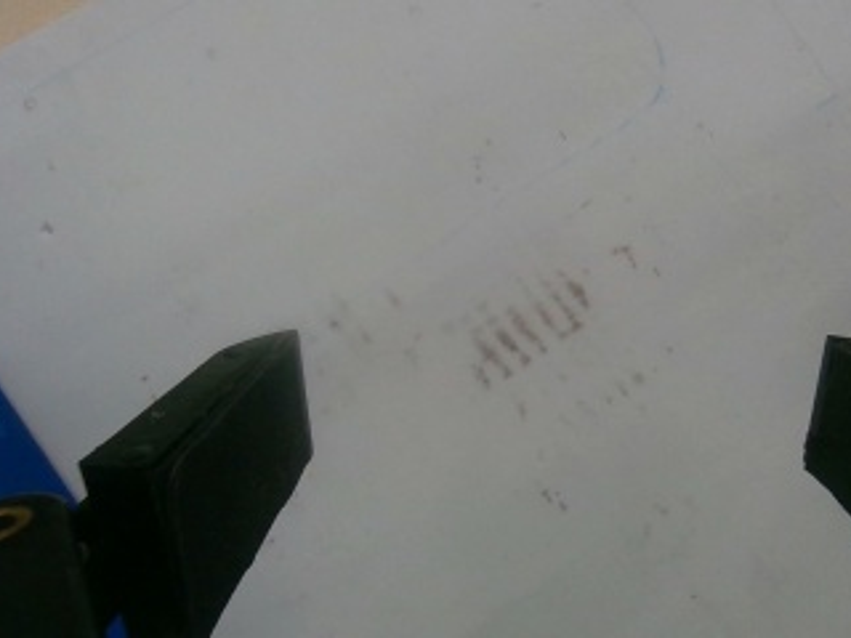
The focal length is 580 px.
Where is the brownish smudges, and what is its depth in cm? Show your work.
Location: (527, 330)
Opposite edges: (477, 353), (583, 287)
Size in the image = √((583 - 477)² + (353 - 287)²) = 125 px
Real size ≈ 6.5 cm
Distance from the camera = focal length · real size / size in the image = 580 · 6.5 / 125 = 30.2 cm
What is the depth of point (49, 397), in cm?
27.8
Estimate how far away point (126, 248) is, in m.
0.287
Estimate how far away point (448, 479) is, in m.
0.289
